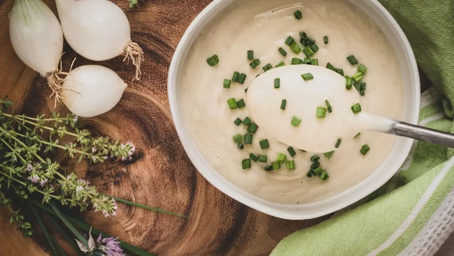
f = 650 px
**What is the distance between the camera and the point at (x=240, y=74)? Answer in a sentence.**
From the viewpoint of this photo, the point at (x=240, y=74) is 37.3 centimetres away.

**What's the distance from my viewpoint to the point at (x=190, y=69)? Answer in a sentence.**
The distance between the lens and the point at (x=190, y=69) is 38.0 centimetres.

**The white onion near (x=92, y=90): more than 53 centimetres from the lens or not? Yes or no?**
no

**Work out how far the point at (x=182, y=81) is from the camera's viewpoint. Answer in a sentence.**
From where the picture was taken, the point at (x=182, y=81) is about 38.1 centimetres away.

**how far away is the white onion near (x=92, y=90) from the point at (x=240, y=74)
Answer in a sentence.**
The estimated distance from the white onion near (x=92, y=90) to the point at (x=240, y=74) is 8.7 centimetres.

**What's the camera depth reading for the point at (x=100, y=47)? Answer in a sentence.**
Relative to the camera, the point at (x=100, y=47) sits at a depth of 37.7 centimetres.

